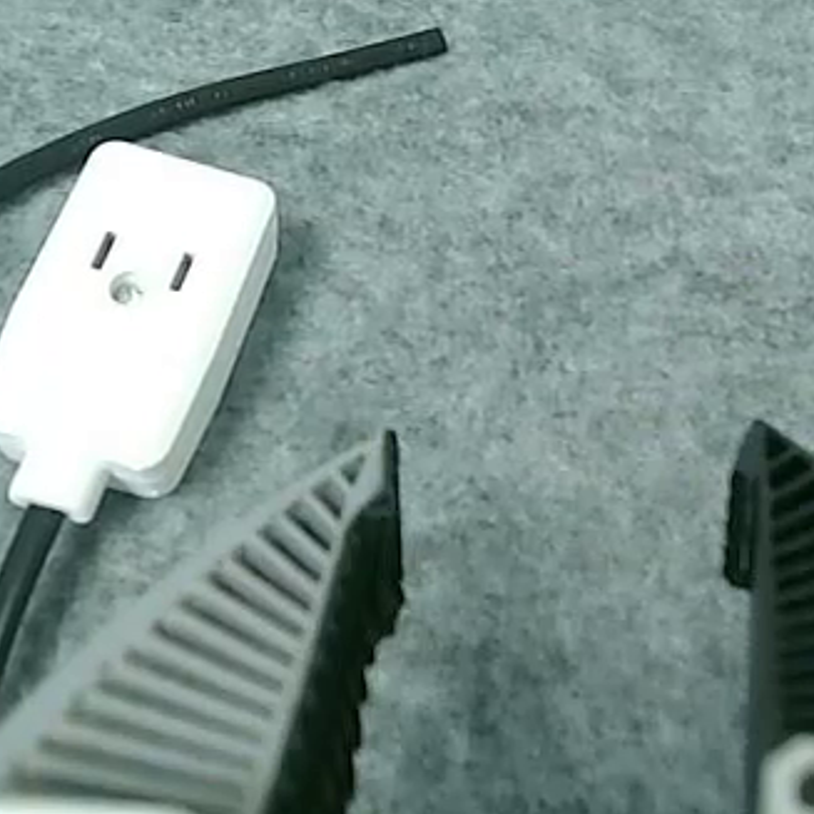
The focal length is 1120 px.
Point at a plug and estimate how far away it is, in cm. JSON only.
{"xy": [130, 314], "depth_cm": 16.0}
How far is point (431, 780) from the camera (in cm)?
15.4
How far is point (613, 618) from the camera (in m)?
0.169
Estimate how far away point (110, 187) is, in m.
0.169
